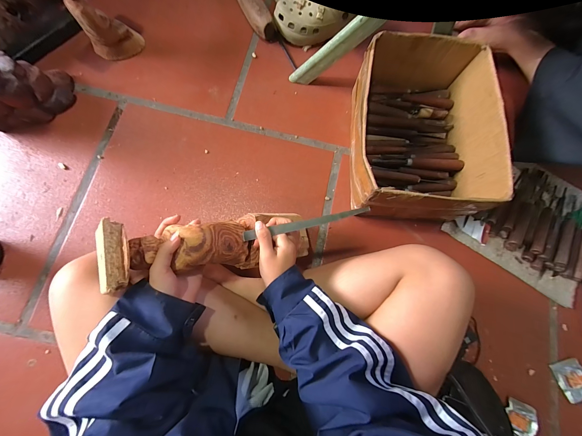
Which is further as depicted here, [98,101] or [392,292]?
[98,101]

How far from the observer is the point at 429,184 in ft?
1.746

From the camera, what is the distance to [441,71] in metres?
0.553

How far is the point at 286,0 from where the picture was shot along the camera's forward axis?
1.949 feet

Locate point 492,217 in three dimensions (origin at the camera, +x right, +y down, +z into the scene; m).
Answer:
(0.445, -0.002, 0.543)

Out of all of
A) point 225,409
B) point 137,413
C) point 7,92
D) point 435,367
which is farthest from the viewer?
point 7,92

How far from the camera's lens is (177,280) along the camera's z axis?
1.075 ft

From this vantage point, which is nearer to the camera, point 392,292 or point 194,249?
point 194,249

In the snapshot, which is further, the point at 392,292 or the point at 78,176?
the point at 78,176

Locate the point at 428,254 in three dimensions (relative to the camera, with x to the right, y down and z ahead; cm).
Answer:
(19.9, 5.3, 35.7)

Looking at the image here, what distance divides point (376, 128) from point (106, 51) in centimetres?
66.4

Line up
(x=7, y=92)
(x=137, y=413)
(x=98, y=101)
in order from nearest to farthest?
(x=137, y=413)
(x=7, y=92)
(x=98, y=101)

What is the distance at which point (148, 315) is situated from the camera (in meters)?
0.304

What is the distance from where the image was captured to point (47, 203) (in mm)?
514

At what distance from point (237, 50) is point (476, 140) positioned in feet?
1.955

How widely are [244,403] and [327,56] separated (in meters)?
0.664

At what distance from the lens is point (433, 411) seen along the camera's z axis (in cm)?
28.7

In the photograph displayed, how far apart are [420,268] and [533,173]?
0.486 metres

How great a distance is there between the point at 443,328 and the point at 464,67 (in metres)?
0.550

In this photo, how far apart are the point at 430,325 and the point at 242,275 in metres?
0.310

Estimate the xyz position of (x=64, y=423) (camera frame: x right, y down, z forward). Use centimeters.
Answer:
(-26.4, 24.0, 28.9)

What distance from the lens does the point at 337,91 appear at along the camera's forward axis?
59.9 cm

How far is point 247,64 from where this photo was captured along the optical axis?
24.63 inches
